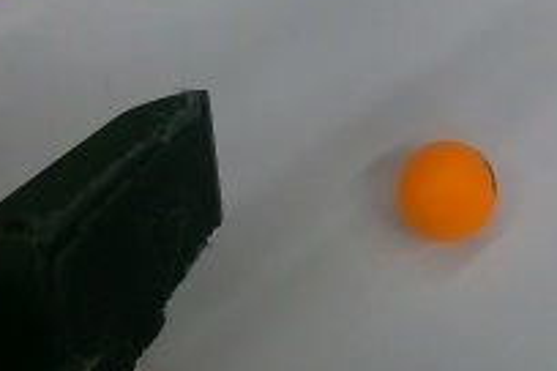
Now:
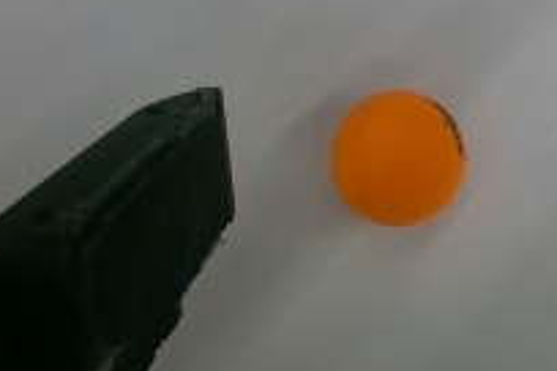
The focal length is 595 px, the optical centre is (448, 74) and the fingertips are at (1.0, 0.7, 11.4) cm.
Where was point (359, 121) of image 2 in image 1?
[418, 161]
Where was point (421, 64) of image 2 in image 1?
[469, 130]
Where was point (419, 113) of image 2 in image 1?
[464, 157]
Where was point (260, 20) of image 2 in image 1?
[356, 86]
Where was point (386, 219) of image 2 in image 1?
[431, 238]
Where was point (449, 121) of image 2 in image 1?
[486, 165]
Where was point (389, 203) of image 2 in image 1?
[435, 225]
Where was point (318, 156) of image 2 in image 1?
[384, 192]
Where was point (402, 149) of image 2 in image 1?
[452, 177]
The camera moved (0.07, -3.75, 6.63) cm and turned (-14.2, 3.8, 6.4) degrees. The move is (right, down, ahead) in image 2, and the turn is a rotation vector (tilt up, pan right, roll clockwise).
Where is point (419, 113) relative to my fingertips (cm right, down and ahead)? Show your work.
Same point in image 1: (464, 157)
Lens distortion: small
Corrected for the turn = (464, 157) rotated by (14.2, -3.8, -6.4) degrees = (425, 9)
Disparity in y = 9 - 113 = -104 px
Pixels from centre = 9 - 74 = -65 px
Depth = (focal length × move down - pixels from centre × move ahead) / disparity = (595 × (-3.75) - (-65) × 6.63) / (-104) = (-2231.25 - (-430.95)) / (-104) = -1800.3 / (-104) = 17.3 cm
Right of the camera = (x - centre x) × depth / focal length = (419 - 448) × 17.3 / 595 = -0.8 cm
Down from the camera = (y - centre y) × depth / focal length = (113 - 74) × 17.3 / 595 = 1.1 cm
From the fingertips = (right, down, depth) - fingertips = (-0.8, 1.1, 17.3) - (1.0, 0.7, 11.4) = (-1.8, 0.4, 5.9) cm
If I closed now, would that point be between the fingertips? no
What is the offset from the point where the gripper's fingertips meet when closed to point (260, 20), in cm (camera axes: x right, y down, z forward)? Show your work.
Same point in image 1: (356, 86)
Lens distortion: small
Corrected for the turn = (356, 86) rotated by (14.2, -3.8, -6.4) degrees = (306, -51)
Disparity in y = -51 - 20 = -71 px
Pixels from centre = -51 - 74 = -125 px
Depth = (focal length × move down - pixels from centre × move ahead) / disparity = (595 × (-3.75) - (-125) × 6.63) / (-71) = (-2231.25 - (-828.75)) / (-71) = -1402.5 / (-71) = 19.8 cm
Right of the camera = (x - centre x) × depth / focal length = (260 - 448) × 19.8 / 595 = -6.3 cm
Down from the camera = (y - centre y) × depth / focal length = (20 - 74) × 19.8 / 595 = -1.8 cm
From the fingertips = (right, down, depth) - fingertips = (-6.3, -1.8, 19.8) - (1.0, 0.7, 11.4) = (-7.3, -2.5, 8.4) cm
If I closed now, would that point be between the fingertips? no
